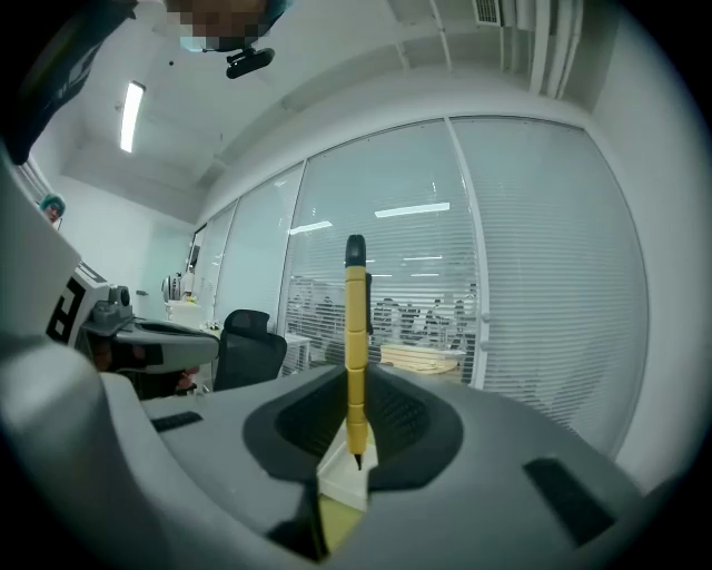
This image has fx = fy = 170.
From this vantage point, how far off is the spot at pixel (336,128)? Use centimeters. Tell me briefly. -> Maybe 116 cm.
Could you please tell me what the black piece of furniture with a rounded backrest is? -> An office chair.
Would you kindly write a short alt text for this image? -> Fisheye view from a grey gripper in a bright office with glass walls.
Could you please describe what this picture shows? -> A wide fisheye view shows a slim yellow and black pen-like object upright at a grey gripper, in a white room with glass partitions and blinds.
